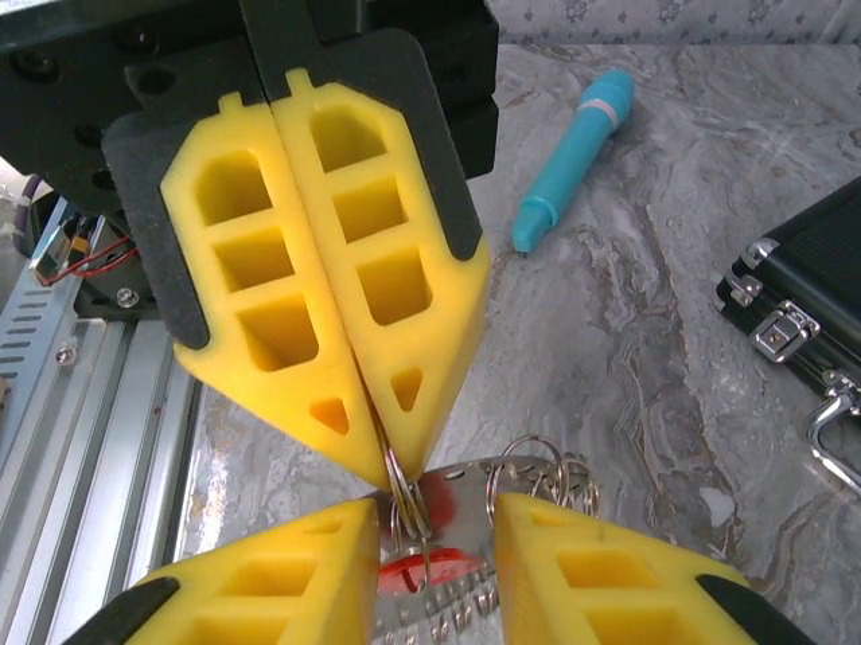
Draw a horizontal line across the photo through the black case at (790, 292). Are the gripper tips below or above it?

Below.

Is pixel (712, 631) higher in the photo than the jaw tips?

No.

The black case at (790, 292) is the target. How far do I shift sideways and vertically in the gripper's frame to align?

21.7 centimeters to the right / 4.6 centimeters down.

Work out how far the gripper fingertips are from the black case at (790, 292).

31.4 centimeters.

